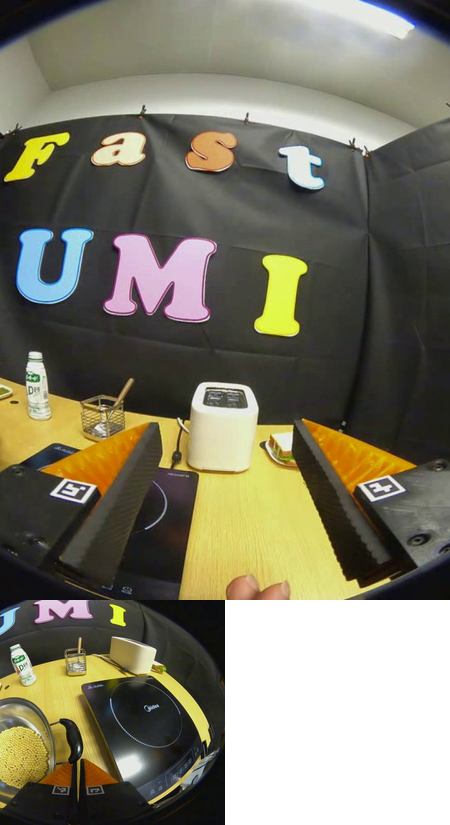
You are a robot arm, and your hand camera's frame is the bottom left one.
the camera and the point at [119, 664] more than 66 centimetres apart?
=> No
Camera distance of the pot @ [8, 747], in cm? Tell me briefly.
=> The distance from the camera to the pot @ [8, 747] is 12.1 centimetres.
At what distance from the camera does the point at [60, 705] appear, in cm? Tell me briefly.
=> The point at [60, 705] appears at a camera distance of 23.6 centimetres.
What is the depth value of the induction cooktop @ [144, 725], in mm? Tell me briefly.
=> From where the picture was taken, the induction cooktop @ [144, 725] is about 186 millimetres away.
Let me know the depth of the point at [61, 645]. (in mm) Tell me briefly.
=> In this image, the depth of the point at [61, 645] is roughly 424 millimetres.
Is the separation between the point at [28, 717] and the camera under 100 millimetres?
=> No
